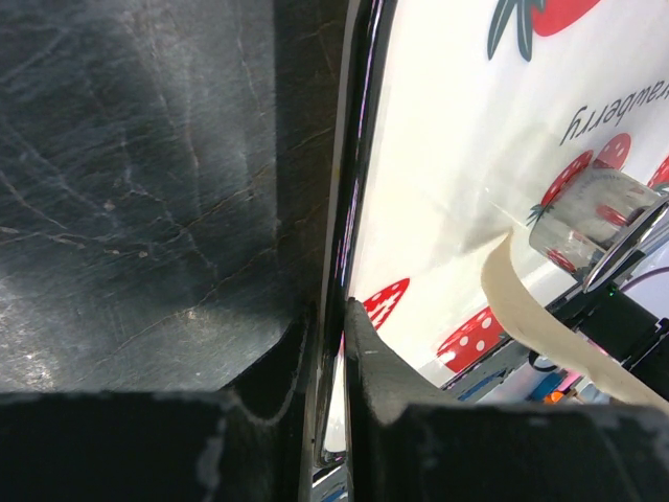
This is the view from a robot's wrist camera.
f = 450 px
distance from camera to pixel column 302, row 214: 5 in
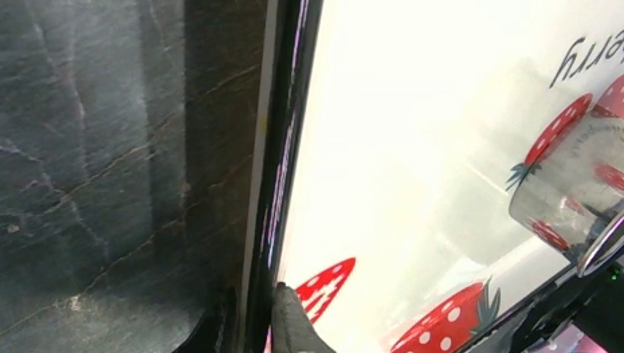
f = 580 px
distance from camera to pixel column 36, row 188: 3 in
